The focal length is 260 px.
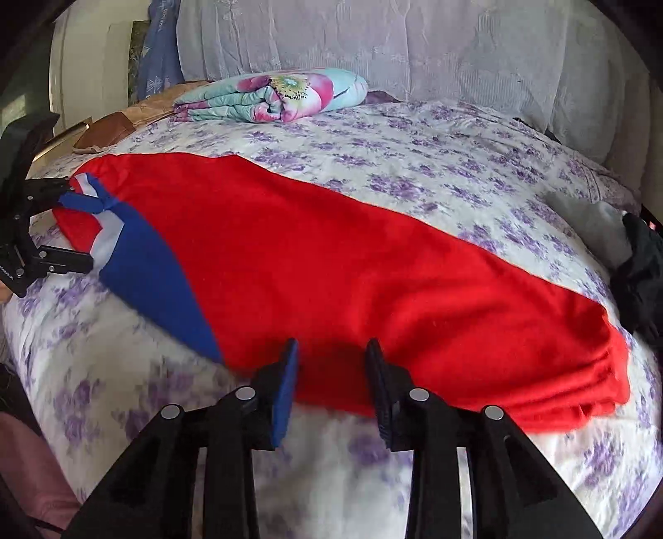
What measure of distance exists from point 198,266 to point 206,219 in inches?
2.13

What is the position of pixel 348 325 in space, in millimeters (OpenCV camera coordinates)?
(8, 22, 132)

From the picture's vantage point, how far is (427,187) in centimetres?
28.3

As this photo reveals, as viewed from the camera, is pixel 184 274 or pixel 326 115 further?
pixel 326 115

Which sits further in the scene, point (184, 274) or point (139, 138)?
point (139, 138)

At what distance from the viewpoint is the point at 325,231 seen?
0.610 feet

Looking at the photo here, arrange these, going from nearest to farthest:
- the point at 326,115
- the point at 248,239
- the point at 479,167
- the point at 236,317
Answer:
the point at 236,317, the point at 248,239, the point at 479,167, the point at 326,115

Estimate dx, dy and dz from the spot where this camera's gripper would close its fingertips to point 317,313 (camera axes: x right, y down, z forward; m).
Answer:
(-0.009, -0.020, 0.008)

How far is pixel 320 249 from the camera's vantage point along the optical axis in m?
0.172

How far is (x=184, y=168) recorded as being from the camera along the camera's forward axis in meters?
0.231

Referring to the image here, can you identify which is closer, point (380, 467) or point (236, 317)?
point (380, 467)

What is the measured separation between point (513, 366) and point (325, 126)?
535mm

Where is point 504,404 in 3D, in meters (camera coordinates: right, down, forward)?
(0.091, 0.064, 0.101)

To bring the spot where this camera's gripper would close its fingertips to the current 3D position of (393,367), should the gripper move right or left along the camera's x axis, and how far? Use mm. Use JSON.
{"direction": "right", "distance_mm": 23}

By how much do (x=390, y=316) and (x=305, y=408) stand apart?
67mm

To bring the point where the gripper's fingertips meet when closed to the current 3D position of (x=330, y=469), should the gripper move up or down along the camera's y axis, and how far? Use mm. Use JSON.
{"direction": "down", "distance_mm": 37}

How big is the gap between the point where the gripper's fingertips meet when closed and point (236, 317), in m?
0.056

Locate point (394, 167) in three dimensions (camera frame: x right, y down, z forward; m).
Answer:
(0.085, -0.160, 0.322)

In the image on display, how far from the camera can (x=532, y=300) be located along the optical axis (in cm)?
14.8

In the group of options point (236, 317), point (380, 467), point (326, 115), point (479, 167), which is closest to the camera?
point (380, 467)

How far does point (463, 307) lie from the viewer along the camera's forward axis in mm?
143

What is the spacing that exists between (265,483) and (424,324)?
112mm

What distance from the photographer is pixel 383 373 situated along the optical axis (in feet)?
0.303

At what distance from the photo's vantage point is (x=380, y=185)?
0.274 meters

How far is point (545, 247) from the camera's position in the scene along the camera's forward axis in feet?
0.762

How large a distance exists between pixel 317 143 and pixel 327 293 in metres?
0.332

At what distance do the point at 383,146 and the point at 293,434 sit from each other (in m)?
0.441
